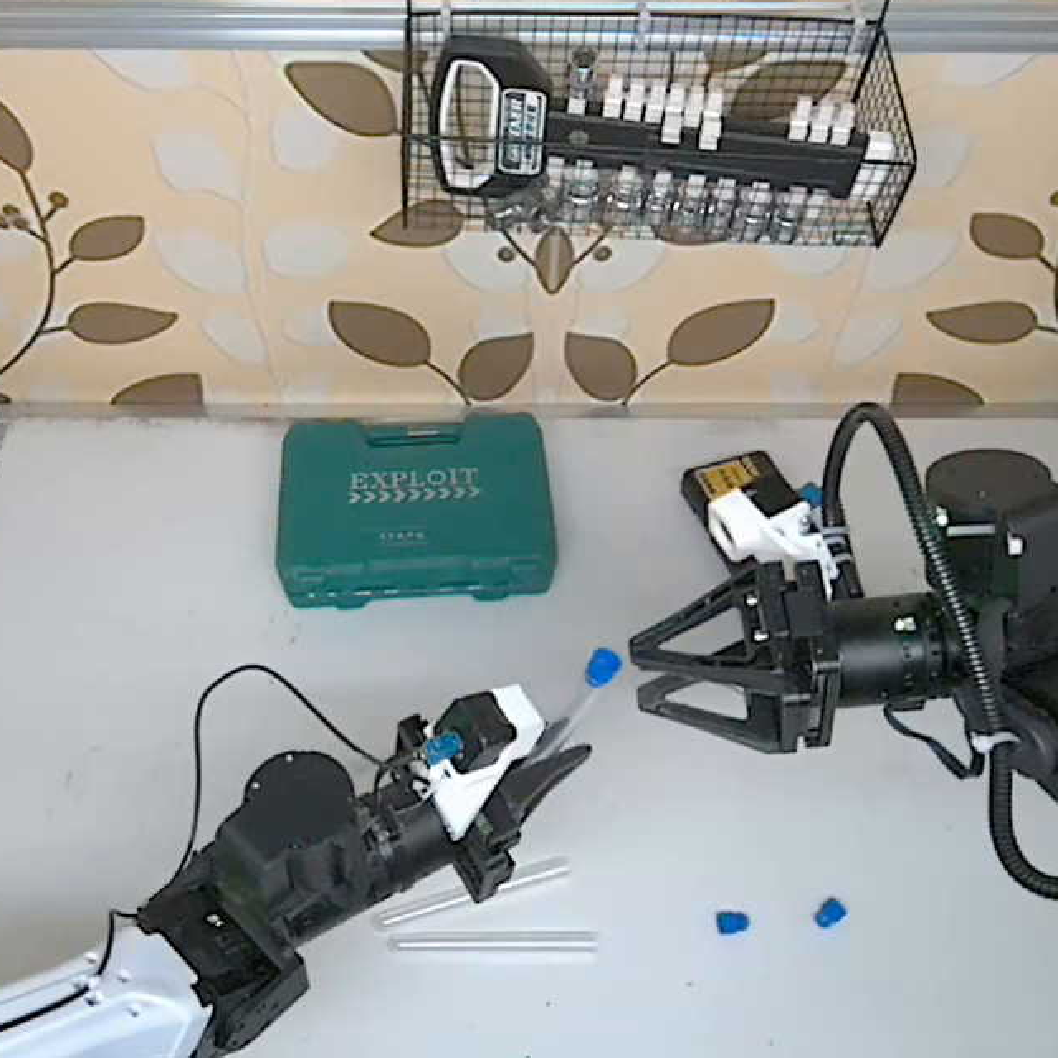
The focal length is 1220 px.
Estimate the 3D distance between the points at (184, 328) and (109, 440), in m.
0.144
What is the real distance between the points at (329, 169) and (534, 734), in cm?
58.9
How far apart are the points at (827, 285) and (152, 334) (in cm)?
65.2
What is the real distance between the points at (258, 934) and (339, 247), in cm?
66.3
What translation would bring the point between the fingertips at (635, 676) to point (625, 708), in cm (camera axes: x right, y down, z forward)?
-0.2, 2.1, 2.6
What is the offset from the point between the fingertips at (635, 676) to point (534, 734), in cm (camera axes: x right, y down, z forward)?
-5.6, 2.8, -2.3
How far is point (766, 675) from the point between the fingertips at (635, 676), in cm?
8.7
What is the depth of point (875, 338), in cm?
120.3
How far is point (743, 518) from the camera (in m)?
0.685
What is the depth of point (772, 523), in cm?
67.8
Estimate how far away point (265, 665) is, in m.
0.661
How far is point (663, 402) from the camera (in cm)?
125.9
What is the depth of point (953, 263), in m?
1.123
